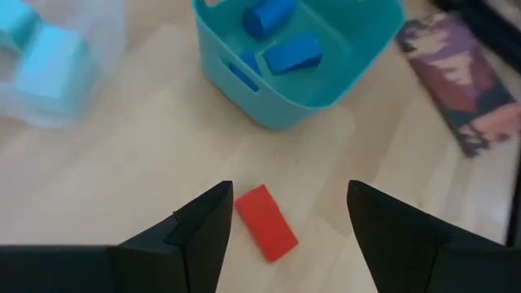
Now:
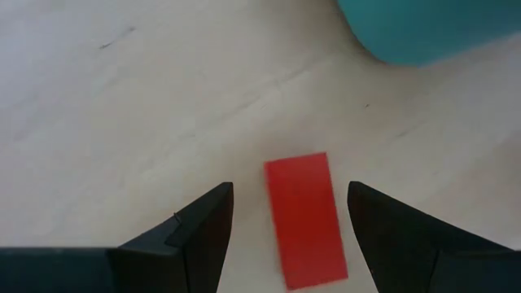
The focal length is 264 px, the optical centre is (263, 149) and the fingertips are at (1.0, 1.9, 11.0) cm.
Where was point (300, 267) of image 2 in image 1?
[271, 245]
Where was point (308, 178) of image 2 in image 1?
[262, 203]
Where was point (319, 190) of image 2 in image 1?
[269, 206]
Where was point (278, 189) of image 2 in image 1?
[247, 212]
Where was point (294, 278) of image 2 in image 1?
[270, 254]
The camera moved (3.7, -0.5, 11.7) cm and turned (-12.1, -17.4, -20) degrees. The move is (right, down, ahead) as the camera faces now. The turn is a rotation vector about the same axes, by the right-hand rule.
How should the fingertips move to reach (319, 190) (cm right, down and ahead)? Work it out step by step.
In image 1: (269, 206)
Lens distortion: small
With the camera's turn undone = (269, 206) rotated by (12.1, 17.4, 20) degrees = (339, 164)
Shift in y = 164 - 190 = -26 px
Pixels from centre = 164 - 149 = 15 px
Depth = (focal length * move down - pixels from centre * move ahead) / shift = (264 * (-0.5) - 15 * 11.7) / (-26) = (-132 - 175.5) / (-26) = -307.5 / (-26) = 11.8 cm
Right of the camera = (x - centre x) * depth / focal length = (319 - 263) * 11.8 / 264 = 2.5 cm
Down from the camera = (y - centre y) * depth / focal length = (190 - 149) * 11.8 / 264 = 1.8 cm
From the fingertips = (right, down, depth) - fingertips = (2.5, 1.8, 11.8) - (1.0, 1.9, 11.0) = (1.5, -0.1, 0.8) cm
Would closing now pinch that exact spot? maybe
